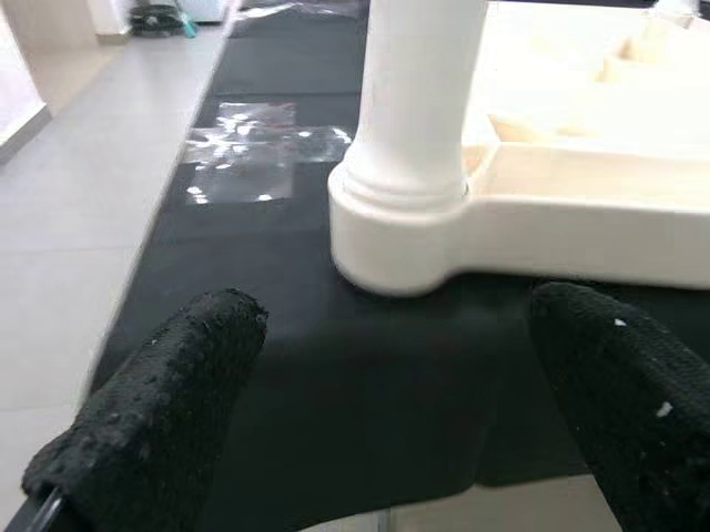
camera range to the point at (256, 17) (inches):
24.3
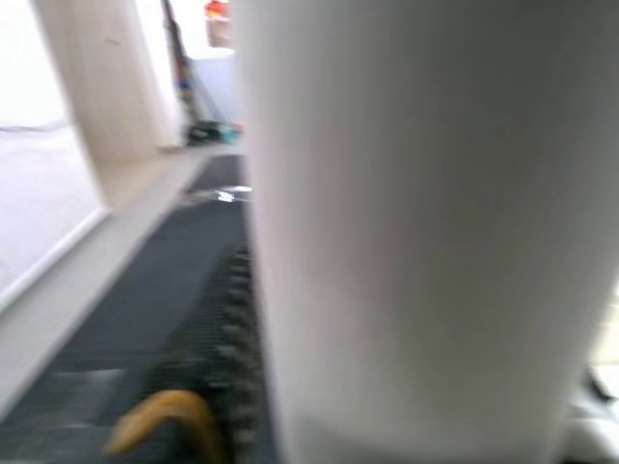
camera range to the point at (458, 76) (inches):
1.6
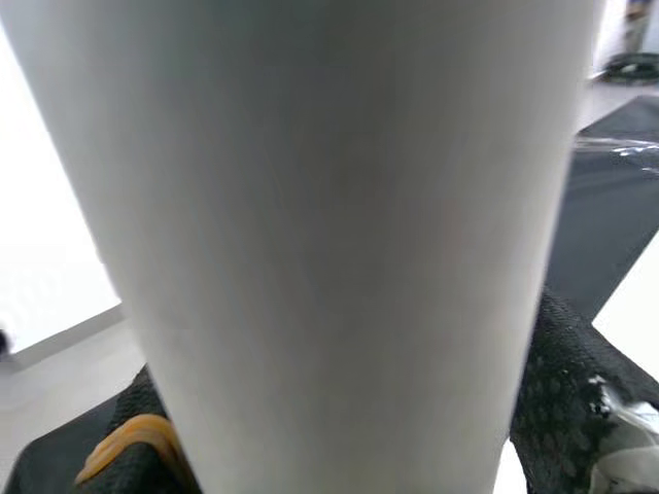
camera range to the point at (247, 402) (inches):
2.1
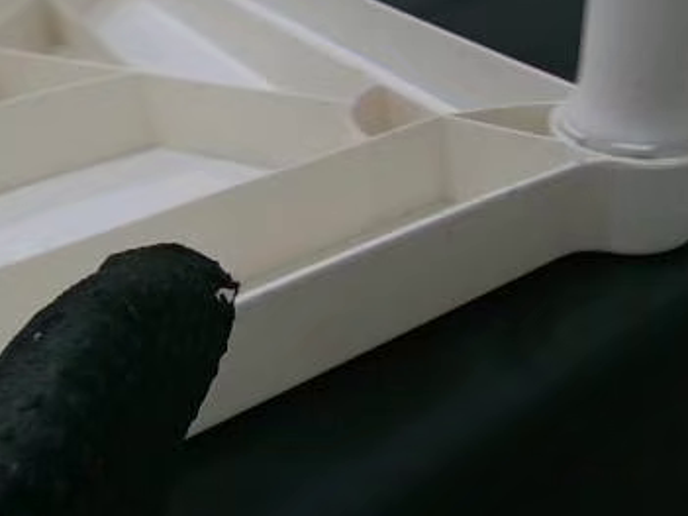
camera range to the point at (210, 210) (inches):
9.6
